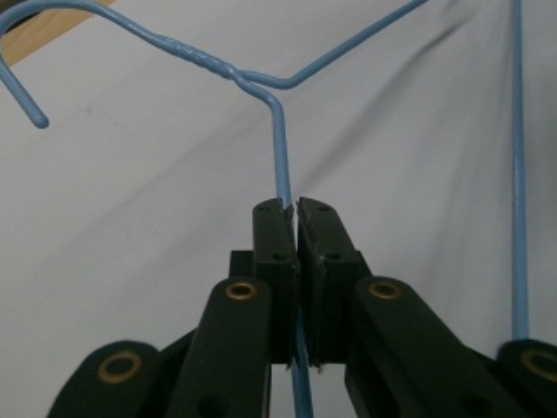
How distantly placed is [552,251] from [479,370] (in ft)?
0.455

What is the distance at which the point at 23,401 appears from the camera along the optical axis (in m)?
0.162

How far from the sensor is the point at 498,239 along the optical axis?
0.169 metres

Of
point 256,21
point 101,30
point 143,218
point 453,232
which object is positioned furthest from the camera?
point 101,30

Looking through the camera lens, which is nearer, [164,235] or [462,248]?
[462,248]

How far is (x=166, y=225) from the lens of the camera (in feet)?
0.639

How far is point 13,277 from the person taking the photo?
192 mm

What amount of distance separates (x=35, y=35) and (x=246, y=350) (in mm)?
393

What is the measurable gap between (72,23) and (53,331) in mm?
284

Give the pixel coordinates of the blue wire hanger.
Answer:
(279, 138)

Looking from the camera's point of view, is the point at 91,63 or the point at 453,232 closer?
the point at 453,232

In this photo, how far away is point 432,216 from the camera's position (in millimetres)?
178

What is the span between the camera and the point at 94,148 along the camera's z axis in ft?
0.746

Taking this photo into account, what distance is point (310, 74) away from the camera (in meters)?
0.228

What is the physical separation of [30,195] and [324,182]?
0.572 feet

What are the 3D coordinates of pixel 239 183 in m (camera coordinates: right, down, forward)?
(-0.021, -0.013, 0.201)

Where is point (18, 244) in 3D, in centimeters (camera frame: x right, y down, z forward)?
(-14.7, 2.0, 20.2)

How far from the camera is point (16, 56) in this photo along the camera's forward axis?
0.321 metres
